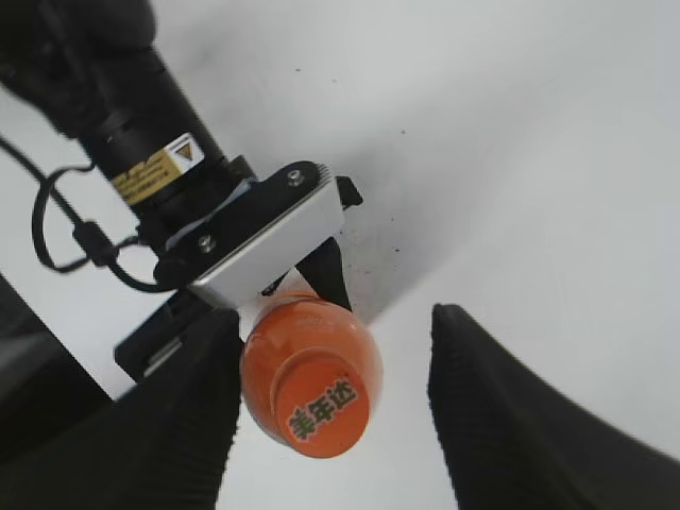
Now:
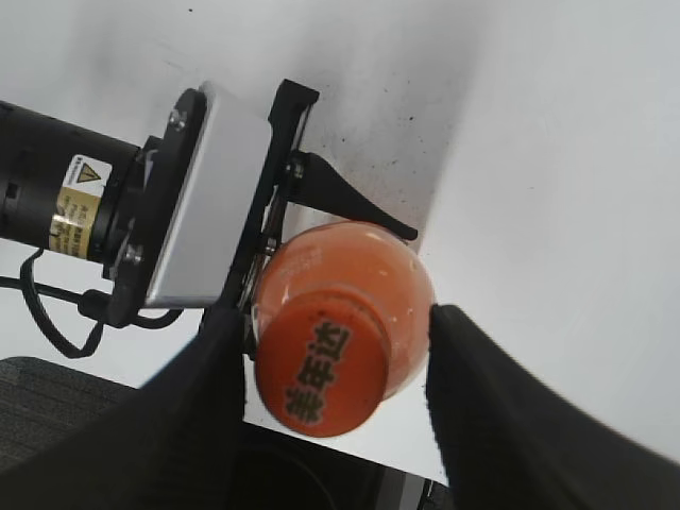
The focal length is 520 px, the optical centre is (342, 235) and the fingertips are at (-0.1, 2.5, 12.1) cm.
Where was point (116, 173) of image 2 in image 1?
[203, 165]
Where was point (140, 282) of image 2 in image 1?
[198, 264]
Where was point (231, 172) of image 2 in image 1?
[302, 233]
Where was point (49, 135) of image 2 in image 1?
[177, 106]
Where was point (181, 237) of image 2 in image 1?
[248, 254]
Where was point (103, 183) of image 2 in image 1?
[191, 165]
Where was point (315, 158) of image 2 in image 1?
[333, 242]
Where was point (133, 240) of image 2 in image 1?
[213, 231]
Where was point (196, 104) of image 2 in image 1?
[312, 176]
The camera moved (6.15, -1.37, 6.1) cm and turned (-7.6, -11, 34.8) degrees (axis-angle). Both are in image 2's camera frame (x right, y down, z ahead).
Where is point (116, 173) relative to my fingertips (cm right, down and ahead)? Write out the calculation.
Match in image 1: (203, 165)
Lens distortion: small
Corrected for the turn = (203, 165) rotated by (7.6, 11, -34.8) degrees = (264, 163)
Disparity in x = 264 - 116 = 148 px
Pixels from centre = 264 - 342 = -78 px
Depth = (focal length · move right - pixels from centre · move ahead) / disparity = (520 · 6.15 - (-78) · 6.1) / 148 = (3198 - (-475.8)) / 148 = 3673.8 / 148 = 24.8 cm
Right of the camera = (x - centre x) · depth / focal length = (116 - 342) · 24.8 / 520 = -10.8 cm
Down from the camera = (y - centre y) · depth / focal length = (173 - 235) · 24.8 / 520 = -3.0 cm
Offset = (right, down, depth) - fingertips = (-10.8, -3.0, 24.8) - (-0.1, 2.5, 12.1) = (-10.7, -5.5, 12.7) cm
Between the fingers? no
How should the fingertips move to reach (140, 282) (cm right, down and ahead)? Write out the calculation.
Match in image 1: (198, 264)
Lens distortion: small
Corrected for the turn = (198, 264) rotated by (7.6, 11, -34.8) degrees = (317, 244)
Disparity in x = 317 - 140 = 177 px
Pixels from centre = 317 - 342 = -25 px
Depth = (focal length · move right - pixels from centre · move ahead) / disparity = (520 · 6.15 - (-25) · 6.1) / 177 = (3198 - (-152.5)) / 177 = 3350.5 / 177 = 18.9 cm
Right of the camera = (x - centre x) · depth / focal length = (140 - 342) · 18.9 / 520 = -7.3 cm
Down from the camera = (y - centre y) · depth / focal length = (282 - 235) · 18.9 / 520 = 1.7 cm
Offset = (right, down, depth) - fingertips = (-7.3, 1.7, 18.9) - (-0.1, 2.5, 12.1) = (-7.2, -0.8, 6.8) cm
Between the fingers? no
